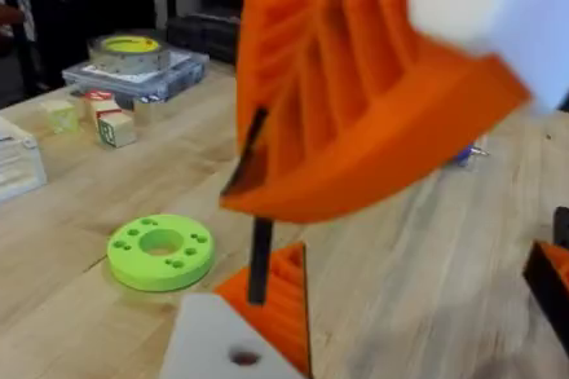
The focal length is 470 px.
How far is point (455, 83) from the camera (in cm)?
7.8
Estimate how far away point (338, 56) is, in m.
0.100
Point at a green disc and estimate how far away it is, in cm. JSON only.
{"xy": [162, 246], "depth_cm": 42.9}
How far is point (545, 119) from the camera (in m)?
0.811
